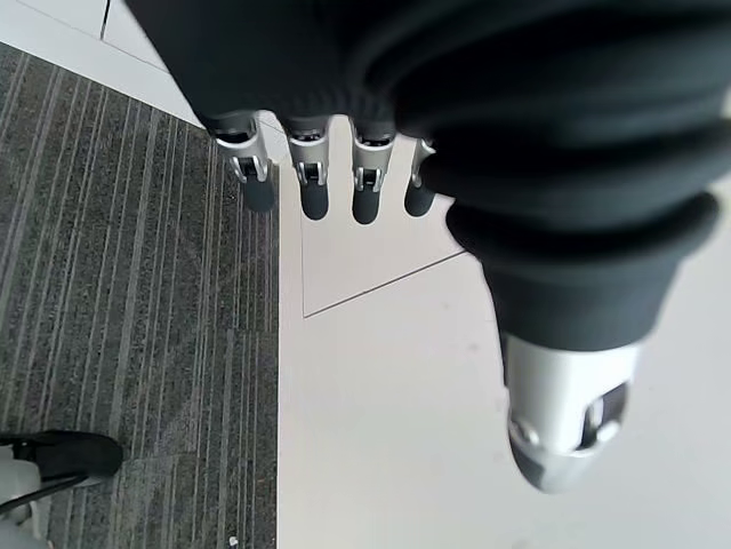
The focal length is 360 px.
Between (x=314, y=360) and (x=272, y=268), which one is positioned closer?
(x=314, y=360)

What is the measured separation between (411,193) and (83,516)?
60.0 cm

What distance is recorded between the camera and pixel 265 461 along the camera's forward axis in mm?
636

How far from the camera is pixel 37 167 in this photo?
1.736ft

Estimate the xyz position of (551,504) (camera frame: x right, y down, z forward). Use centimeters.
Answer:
(15.7, 18.6, 31.1)

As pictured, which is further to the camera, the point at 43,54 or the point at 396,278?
the point at 43,54

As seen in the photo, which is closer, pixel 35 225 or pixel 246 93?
pixel 246 93

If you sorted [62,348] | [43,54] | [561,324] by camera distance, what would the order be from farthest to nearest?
[43,54], [62,348], [561,324]

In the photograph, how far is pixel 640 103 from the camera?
1.60 inches

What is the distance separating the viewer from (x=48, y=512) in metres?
0.436

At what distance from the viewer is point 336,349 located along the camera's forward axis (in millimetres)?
580

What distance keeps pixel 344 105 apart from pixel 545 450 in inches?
3.27

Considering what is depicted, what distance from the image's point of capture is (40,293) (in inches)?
19.40

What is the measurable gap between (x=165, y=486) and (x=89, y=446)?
0.401 ft

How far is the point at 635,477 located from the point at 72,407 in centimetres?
64.9

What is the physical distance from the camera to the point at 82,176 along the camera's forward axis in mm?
569

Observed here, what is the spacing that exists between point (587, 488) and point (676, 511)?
0.059 meters

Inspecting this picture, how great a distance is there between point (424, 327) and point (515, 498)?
202 millimetres

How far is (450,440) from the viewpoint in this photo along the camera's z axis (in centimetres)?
39.6

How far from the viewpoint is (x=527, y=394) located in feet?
0.230

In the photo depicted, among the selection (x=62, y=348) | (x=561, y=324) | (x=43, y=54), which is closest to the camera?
(x=561, y=324)

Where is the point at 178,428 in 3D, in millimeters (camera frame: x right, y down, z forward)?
(-307, 213, 560)

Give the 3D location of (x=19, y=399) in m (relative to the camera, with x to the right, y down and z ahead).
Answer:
(-0.453, 0.137, 0.449)
